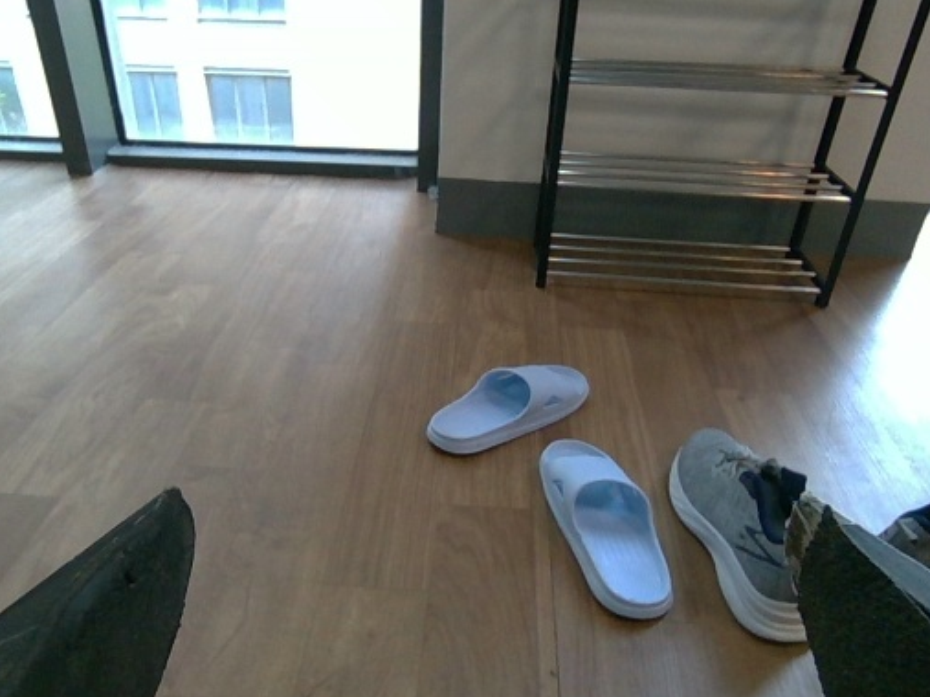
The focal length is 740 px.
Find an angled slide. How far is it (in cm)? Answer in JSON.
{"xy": [604, 514], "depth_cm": 77.3}
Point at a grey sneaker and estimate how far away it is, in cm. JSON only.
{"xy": [734, 497], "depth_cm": 77.8}
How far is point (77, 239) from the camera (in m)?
1.472
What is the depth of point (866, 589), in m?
0.083
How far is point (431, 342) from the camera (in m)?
1.113
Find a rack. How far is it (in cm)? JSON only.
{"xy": [745, 277], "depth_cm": 131.2}
